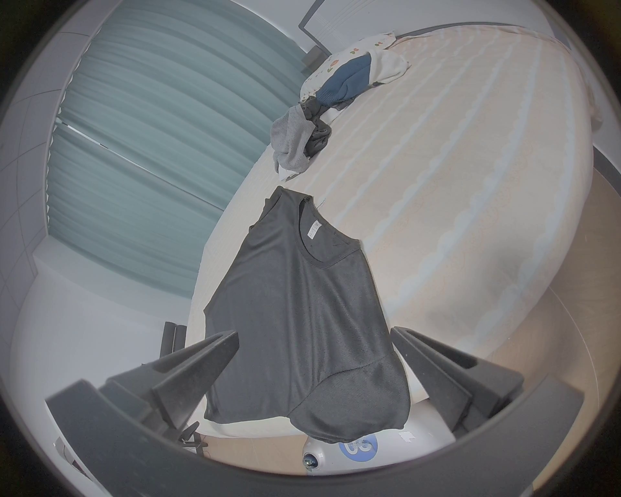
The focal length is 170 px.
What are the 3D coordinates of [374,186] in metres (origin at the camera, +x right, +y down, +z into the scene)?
(0.097, -0.094, 0.237)

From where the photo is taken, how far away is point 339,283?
214 mm

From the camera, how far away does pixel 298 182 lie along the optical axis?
433 millimetres

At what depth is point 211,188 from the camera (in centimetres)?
150.6

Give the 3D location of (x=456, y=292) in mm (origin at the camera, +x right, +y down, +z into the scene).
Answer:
(130, 38, 117)

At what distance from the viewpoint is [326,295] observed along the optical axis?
22.0cm

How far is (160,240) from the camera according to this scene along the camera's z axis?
1.637 meters

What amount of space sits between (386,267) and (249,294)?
0.318 meters

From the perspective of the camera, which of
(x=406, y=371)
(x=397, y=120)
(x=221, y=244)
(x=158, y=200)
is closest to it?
(x=406, y=371)

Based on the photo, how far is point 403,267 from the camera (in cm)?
16.4

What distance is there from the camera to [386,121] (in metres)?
0.271

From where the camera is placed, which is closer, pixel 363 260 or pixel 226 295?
pixel 363 260

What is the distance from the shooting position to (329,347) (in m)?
0.183

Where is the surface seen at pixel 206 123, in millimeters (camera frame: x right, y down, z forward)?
(-927, -1123, 1134)

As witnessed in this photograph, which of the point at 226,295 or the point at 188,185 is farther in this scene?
the point at 188,185

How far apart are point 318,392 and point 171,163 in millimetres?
1977

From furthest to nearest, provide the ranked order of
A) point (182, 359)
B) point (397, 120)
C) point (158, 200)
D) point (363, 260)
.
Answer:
1. point (158, 200)
2. point (397, 120)
3. point (363, 260)
4. point (182, 359)

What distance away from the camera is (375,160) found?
0.254 meters

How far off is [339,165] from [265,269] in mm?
275

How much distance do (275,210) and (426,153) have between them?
1.172 ft

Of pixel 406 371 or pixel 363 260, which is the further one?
pixel 363 260

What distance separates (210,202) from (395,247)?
189.8cm

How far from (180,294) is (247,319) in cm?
282.9
